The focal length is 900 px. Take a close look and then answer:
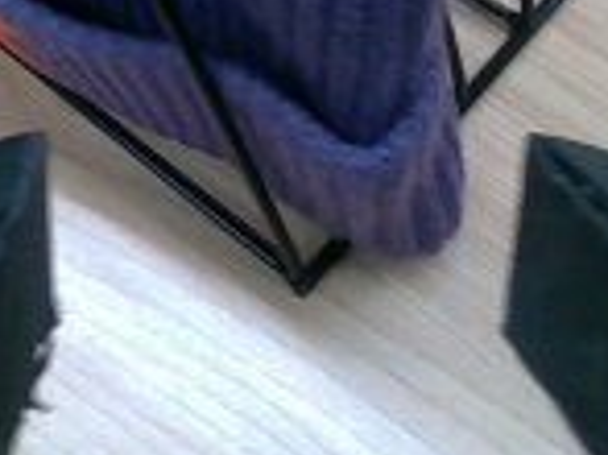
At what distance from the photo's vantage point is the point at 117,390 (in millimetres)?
197

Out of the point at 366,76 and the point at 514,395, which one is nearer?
the point at 366,76

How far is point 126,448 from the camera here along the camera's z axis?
19.2cm

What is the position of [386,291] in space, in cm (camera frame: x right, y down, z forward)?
(1.8, 1.4, 21.0)

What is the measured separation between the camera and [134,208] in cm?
21.5

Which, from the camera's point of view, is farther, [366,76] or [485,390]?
[485,390]

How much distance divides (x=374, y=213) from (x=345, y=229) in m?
0.012

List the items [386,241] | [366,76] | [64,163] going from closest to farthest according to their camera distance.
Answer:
[366,76], [386,241], [64,163]

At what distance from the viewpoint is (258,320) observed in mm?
205

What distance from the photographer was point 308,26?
0.482 feet

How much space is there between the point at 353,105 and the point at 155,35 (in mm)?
49

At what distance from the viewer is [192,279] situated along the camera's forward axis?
208 mm

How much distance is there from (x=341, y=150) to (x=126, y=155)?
74 millimetres

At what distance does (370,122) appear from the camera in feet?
0.532

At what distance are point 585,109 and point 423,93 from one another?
0.278 feet

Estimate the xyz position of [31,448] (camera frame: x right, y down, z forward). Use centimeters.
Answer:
(-5.8, 4.7, 19.1)

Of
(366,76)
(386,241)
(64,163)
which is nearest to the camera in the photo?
(366,76)

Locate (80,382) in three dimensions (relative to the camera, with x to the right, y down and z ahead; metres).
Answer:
(-0.049, 0.034, 0.198)

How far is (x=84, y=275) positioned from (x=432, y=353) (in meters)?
0.080

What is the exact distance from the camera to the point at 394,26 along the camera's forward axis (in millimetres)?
146

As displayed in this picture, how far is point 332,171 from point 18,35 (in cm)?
7.8

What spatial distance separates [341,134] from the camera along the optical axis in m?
0.167
